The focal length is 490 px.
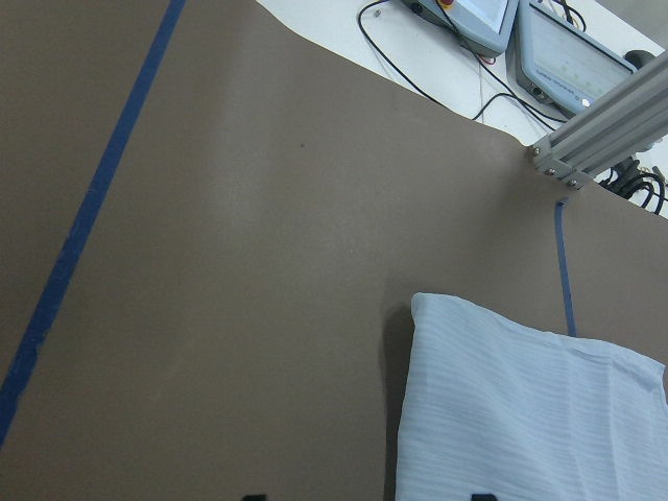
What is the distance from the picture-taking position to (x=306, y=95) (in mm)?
400

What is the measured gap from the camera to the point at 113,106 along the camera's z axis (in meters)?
0.32

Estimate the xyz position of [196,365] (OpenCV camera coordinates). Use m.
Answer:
(-0.078, 0.064, 0.276)

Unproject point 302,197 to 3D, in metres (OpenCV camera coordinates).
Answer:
(-0.024, -0.041, 0.357)

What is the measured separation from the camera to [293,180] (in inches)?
14.17

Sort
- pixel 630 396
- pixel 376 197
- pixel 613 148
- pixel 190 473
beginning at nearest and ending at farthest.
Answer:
pixel 190 473 < pixel 376 197 < pixel 630 396 < pixel 613 148

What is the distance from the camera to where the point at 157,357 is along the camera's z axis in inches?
10.55

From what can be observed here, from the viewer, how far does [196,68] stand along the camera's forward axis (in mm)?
360

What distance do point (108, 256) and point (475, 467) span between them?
0.26 m

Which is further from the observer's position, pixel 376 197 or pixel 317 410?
pixel 376 197

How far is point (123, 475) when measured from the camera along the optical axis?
0.784 feet

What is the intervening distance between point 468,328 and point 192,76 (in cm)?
27.3

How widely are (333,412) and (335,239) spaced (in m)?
0.12

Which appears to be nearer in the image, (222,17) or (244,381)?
(244,381)

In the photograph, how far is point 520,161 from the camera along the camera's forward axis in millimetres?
500

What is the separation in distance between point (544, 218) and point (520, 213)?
0.106ft

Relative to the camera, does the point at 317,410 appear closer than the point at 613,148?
Yes

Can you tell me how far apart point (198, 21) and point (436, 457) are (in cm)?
36.1

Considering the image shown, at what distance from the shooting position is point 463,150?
1.529 feet

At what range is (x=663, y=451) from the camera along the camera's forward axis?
0.42 meters

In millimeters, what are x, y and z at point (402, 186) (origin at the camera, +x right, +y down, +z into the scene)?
(57, -57, 410)

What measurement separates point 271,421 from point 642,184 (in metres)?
0.62

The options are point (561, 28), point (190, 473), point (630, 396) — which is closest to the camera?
point (190, 473)
